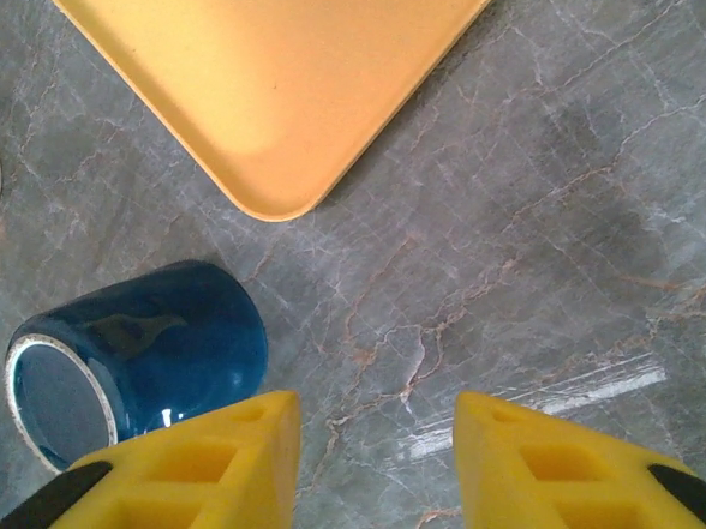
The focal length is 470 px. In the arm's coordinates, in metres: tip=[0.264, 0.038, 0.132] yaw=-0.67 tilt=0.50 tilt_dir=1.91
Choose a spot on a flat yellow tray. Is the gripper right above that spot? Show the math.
Flat yellow tray: at (287, 85)
Spot straight below the gripper: (495, 271)
Gap right in the picture ~ -0.097 m
Gap up in the picture ~ 0.079 m
Picture right, in the arm's axes = (cos(yaw), sin(yaw)) = (cos(-0.67), sin(-0.67)) = (0.784, -0.621)
Picture up, in the arm's axes = (-sin(yaw), cos(yaw)) = (0.621, 0.784)
Move = gap right * picture right + gap up * picture up = -0.097 * (0.784, -0.621) + 0.079 * (0.621, 0.784) = (-0.027, 0.122) m
Target = tip + move = (0.264, 0.038) + (-0.027, 0.122) = (0.237, 0.160) m
Length of the move = sqrt((-0.027)**2 + 0.122**2) = 0.125 m
Lined up (within 0.02 m)? 0.125 >= 0.02, so no
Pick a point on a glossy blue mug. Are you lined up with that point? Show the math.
Glossy blue mug: at (132, 355)
Spot straight below the gripper: (495, 271)
Gap right in the picture ~ -0.130 m
Gap up in the picture ~ -0.031 m
Picture right, in the arm's axes = (cos(yaw), sin(yaw)) = (cos(-0.67), sin(-0.67)) = (0.784, -0.621)
Picture up, in the arm's axes = (-sin(yaw), cos(yaw)) = (0.621, 0.784)
Move = gap right * picture right + gap up * picture up = -0.130 * (0.784, -0.621) + (-0.031) * (0.621, 0.784) = (-0.121, 0.056) m
Target = tip + move = (0.264, 0.038) + (-0.121, 0.056) = (0.143, 0.094) m
Length of the move = sqrt((-0.121)**2 + 0.056**2) = 0.133 m
Lined up (within 0.02 m)? 0.133 >= 0.02, so no
